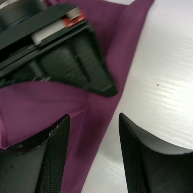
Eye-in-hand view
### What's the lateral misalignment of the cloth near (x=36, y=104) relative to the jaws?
From here, 8.5 cm left.

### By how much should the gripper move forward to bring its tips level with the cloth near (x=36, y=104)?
6.0 cm forward.

